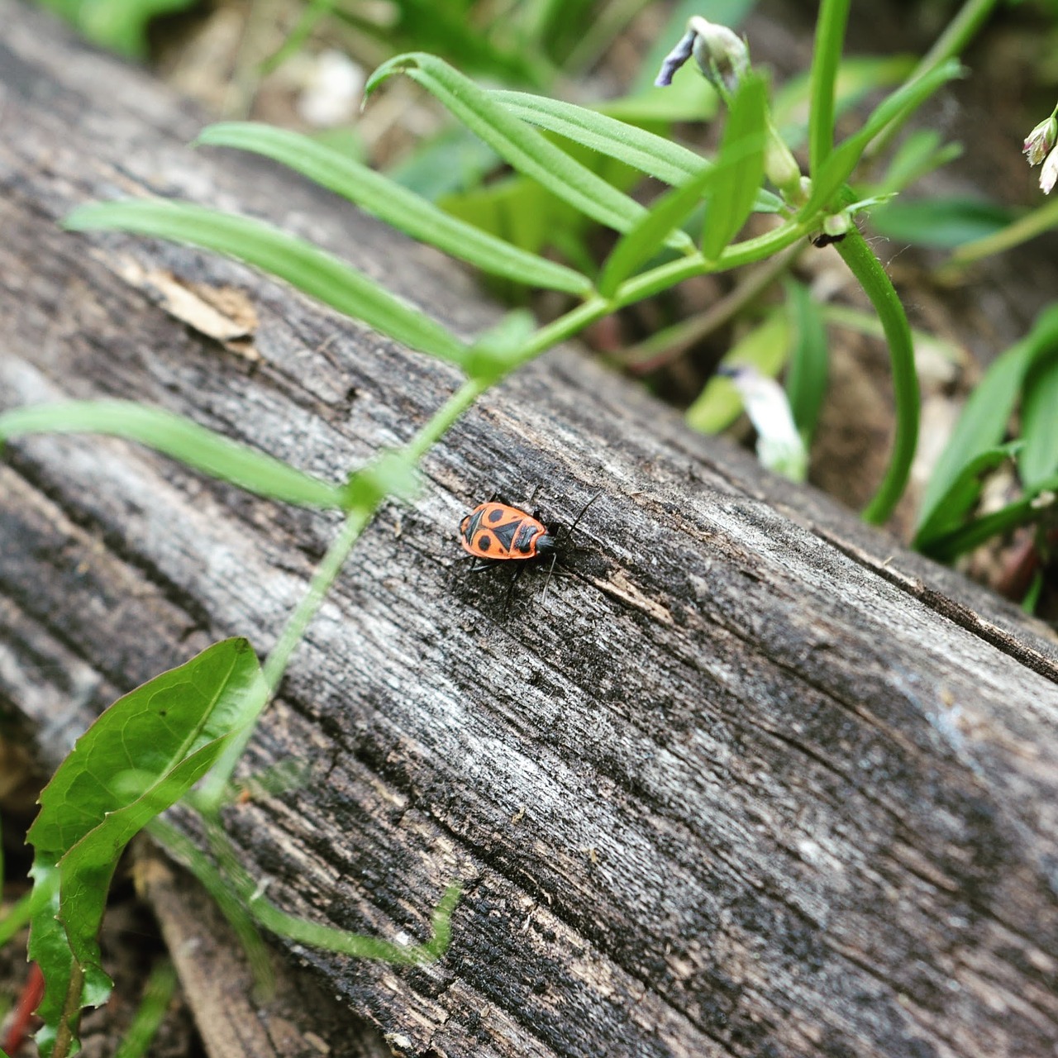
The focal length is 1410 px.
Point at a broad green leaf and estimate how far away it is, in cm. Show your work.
Position in the image: (276, 263)
Edges: (76, 208), (464, 345)
Apparent size = √((464 − 76)² + (345 − 208)²) = 411 px
Real size ≈ 3.3 cm
Depth = focal length × real size ÷ apparent size = 1410 × 3.3 ÷ 411 = 11.3 cm
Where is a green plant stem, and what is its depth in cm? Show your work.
Position in the image: (899, 367)
Edges: (853, 227), (891, 513)
Apparent size = √((891 − 853)² + (513 − 227)²) = 289 px
Real size ≈ 2.9 cm
Depth = focal length × real size ÷ apparent size = 1410 × 2.9 ÷ 289 = 14.1 cm
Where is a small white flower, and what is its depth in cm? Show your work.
Position in the image: (770, 421)
Edges: (741, 364), (800, 480)
Apparent size = √((800 − 741)² + (480 − 364)²) = 130 px
Real size ≈ 1.6 cm
Depth = focal length × real size ÷ apparent size = 1410 × 1.6 ÷ 130 = 17.4 cm
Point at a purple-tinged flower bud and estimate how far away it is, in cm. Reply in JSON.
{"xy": [707, 54], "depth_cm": 12.6}
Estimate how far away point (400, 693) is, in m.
0.134
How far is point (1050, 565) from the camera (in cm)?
16.7
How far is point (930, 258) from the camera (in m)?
0.221
